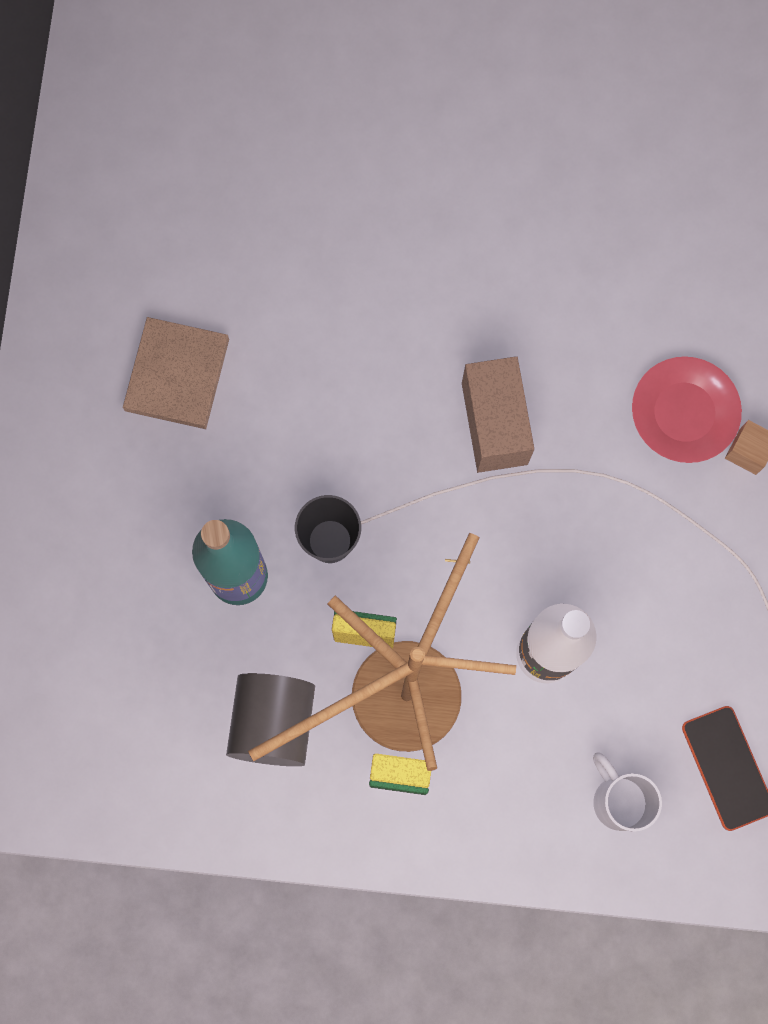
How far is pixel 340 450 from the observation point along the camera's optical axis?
2.029 m

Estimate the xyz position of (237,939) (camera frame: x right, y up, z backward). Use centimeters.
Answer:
(-26.3, -76.9, -280.3)

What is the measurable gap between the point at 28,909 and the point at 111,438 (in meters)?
1.163

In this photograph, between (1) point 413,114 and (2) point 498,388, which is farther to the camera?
(1) point 413,114

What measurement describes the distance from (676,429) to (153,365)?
0.686 metres

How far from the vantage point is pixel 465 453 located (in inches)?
79.89

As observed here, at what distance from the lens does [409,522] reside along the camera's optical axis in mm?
2011

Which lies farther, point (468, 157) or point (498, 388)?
point (468, 157)

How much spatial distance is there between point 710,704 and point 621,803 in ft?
0.556

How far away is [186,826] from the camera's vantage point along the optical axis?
76.14 inches

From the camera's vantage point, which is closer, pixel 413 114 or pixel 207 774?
pixel 207 774

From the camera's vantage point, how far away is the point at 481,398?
6.402 feet

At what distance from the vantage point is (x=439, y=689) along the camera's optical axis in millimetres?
1955

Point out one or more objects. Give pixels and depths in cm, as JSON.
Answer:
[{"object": "plate", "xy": [686, 409], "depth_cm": 203.8}, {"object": "cube", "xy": [750, 448], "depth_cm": 198.6}]

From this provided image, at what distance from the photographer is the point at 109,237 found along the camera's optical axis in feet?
6.837

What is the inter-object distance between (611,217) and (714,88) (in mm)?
238

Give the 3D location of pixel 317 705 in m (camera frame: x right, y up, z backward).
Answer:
(-0.084, -0.244, -1.964)

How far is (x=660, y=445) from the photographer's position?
2019 mm
